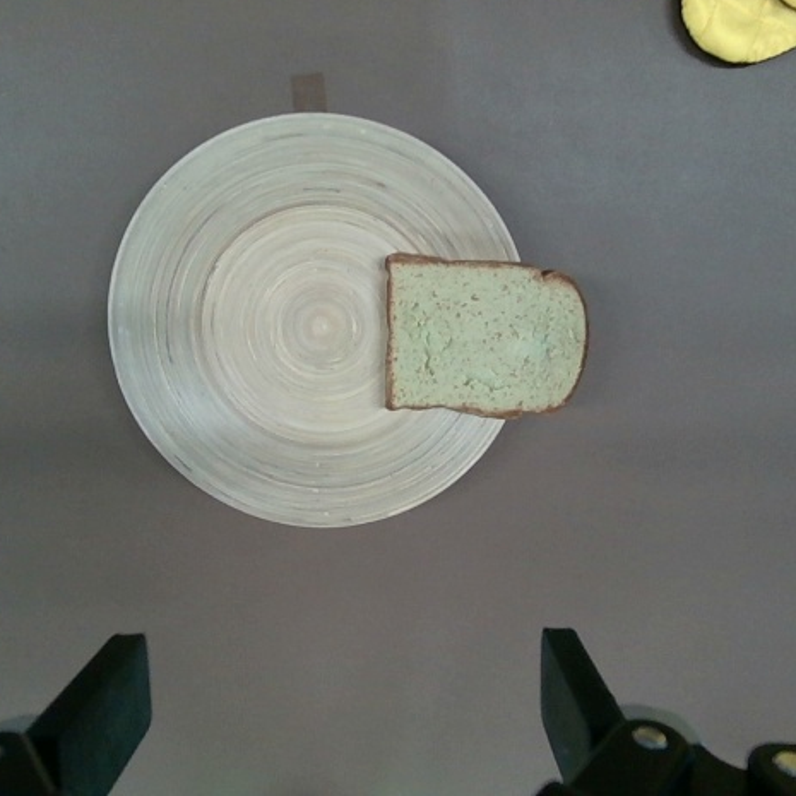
In the plane normal to the approach direction, the tool must move to align with the bread seen at (x=485, y=334) by 7.7 centimetres to the right and 7.6 centimetres up.
To bring the tool in line with the plate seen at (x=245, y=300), nudge it left.
For the fingertips to be even with the plate, the arm must advance 34.6 centimetres.
